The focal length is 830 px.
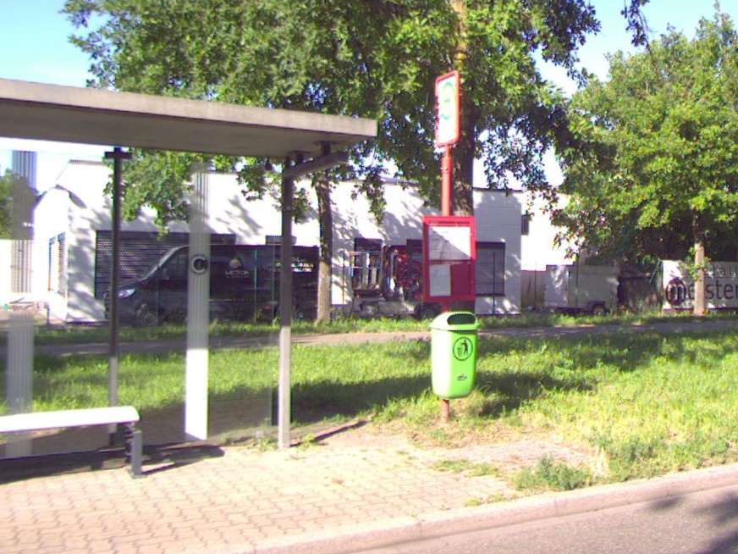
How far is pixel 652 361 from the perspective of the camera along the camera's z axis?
11.7m

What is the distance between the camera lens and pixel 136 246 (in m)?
25.8

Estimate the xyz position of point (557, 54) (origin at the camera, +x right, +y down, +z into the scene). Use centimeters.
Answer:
(182, -205, 783)

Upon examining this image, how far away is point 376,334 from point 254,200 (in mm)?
13484

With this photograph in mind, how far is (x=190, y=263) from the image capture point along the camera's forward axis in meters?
7.05

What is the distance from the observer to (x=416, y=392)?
8.38 metres

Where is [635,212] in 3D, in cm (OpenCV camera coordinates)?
(934, -217, 2830)

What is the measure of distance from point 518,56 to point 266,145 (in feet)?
8.61

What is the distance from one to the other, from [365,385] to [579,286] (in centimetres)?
2016

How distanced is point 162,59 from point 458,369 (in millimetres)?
4247

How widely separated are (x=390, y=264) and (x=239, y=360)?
14.4 metres

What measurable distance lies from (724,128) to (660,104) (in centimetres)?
234

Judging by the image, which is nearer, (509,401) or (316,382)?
(509,401)

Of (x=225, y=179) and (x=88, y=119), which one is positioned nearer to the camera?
(x=88, y=119)

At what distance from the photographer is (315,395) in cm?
901

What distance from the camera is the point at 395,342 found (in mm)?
13672

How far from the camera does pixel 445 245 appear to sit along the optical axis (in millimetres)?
7540

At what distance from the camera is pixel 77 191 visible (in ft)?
82.2

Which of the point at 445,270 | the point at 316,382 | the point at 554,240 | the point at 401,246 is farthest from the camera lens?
the point at 554,240

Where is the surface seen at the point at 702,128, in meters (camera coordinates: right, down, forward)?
(9.39, -4.01, 22.47)

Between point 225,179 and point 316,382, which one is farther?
point 225,179

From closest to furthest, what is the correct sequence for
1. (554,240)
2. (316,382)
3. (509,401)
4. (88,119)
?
(88,119) → (509,401) → (316,382) → (554,240)

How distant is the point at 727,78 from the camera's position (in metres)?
22.7
